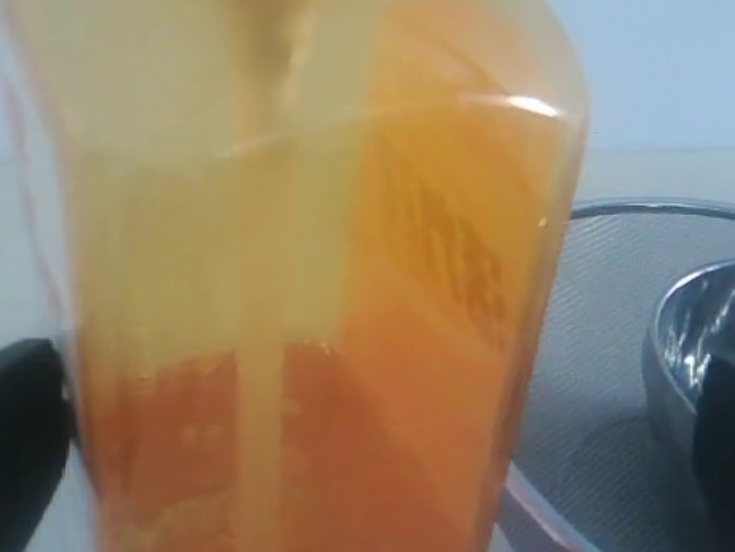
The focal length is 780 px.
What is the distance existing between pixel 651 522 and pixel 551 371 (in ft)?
0.211

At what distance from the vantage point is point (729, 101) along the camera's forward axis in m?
0.547

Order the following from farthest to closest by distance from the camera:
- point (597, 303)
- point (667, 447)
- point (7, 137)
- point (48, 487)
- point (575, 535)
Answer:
point (7, 137)
point (597, 303)
point (667, 447)
point (575, 535)
point (48, 487)

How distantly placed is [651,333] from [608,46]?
0.960ft

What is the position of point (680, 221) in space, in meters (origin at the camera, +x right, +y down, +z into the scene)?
(0.136, -0.023, 0.335)

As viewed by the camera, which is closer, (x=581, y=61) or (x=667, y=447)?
(x=667, y=447)

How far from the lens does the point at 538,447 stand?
302 mm

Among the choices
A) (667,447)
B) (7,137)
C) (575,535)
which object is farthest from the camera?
(7,137)

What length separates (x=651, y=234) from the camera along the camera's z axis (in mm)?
332

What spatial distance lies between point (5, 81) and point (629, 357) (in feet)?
1.230

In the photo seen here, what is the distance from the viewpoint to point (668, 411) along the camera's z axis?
25.2 cm

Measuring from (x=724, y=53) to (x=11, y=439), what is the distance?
0.534 metres

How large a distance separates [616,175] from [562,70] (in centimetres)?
8.2

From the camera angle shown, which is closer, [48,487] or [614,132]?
[48,487]

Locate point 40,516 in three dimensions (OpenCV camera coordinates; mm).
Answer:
(-46, 34, 117)

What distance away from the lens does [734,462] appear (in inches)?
4.41

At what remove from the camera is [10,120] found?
475mm

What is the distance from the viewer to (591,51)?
0.503m

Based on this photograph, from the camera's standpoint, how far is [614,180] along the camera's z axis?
52.3 centimetres

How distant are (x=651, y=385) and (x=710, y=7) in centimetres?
34.0

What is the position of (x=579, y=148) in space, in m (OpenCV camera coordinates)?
(0.145, -0.087, 0.524)

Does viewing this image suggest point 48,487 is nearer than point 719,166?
Yes

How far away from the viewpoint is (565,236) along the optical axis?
12.78 inches
